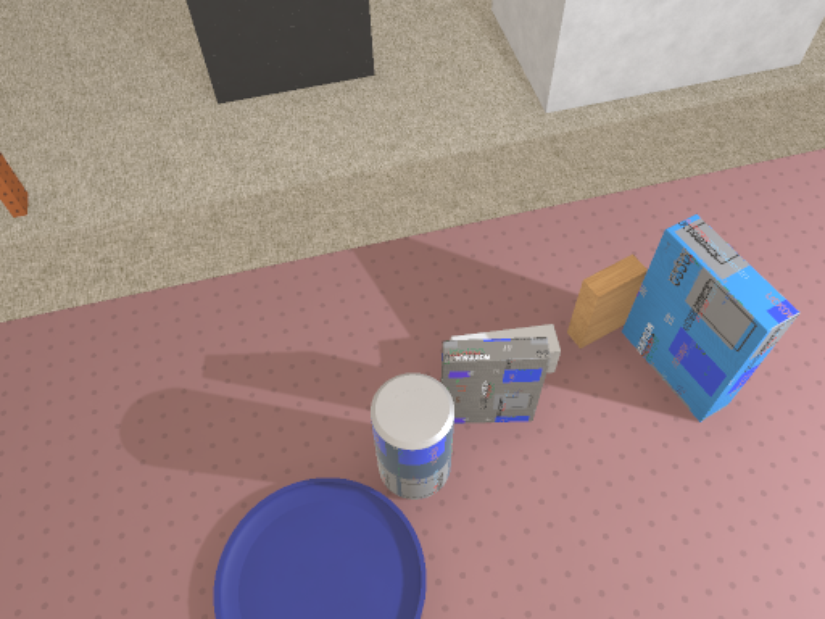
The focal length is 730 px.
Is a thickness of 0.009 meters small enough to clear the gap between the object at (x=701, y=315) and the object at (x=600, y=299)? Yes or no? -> no
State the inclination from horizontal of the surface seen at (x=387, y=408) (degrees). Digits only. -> 0
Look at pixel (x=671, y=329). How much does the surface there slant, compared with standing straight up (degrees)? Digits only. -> 0
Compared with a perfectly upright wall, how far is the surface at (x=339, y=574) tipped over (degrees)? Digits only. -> 90
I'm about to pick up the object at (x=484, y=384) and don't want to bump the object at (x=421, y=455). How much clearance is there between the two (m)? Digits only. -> 0.015
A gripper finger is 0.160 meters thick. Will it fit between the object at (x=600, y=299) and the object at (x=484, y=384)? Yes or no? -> no
